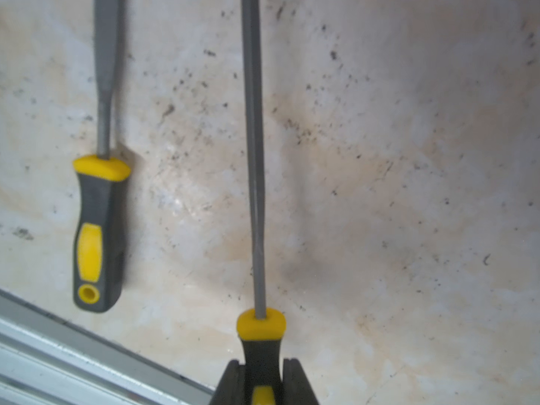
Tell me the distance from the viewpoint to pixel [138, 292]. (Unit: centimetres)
11.2cm
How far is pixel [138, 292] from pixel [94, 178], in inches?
2.1in
